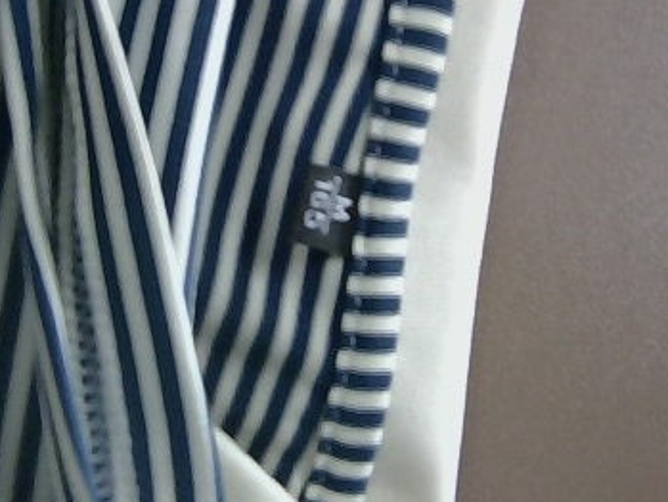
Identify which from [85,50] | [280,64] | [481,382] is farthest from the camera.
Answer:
[481,382]

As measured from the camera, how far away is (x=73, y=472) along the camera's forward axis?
0.474ft

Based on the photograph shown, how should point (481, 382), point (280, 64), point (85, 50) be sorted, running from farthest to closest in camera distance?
point (481, 382) > point (280, 64) > point (85, 50)

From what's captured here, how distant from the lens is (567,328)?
0.20 m

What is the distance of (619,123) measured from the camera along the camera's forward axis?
7.84 inches

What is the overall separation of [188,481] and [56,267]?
4.1 centimetres

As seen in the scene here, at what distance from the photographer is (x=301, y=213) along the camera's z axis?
6.57 inches

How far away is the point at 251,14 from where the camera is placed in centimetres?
16.2

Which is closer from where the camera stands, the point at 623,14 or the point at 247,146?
the point at 247,146

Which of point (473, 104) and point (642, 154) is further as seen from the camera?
point (642, 154)

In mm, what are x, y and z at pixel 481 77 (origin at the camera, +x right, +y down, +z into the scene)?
(30, -35, 178)

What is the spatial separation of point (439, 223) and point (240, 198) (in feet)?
0.13

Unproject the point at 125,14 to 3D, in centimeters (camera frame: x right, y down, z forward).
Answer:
(-3.5, -3.9, 14.3)

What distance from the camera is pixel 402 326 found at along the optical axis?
17.4cm

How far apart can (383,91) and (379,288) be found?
0.124ft

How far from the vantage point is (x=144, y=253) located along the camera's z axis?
13.9cm

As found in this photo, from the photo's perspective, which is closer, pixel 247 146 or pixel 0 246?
pixel 0 246

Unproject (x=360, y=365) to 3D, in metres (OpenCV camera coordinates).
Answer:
(0.005, 0.021, 0.170)

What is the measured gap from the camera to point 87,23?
0.13 metres

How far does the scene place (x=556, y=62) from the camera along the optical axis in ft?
0.63

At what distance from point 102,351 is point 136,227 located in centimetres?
2.1

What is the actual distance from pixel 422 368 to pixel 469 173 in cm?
4.0
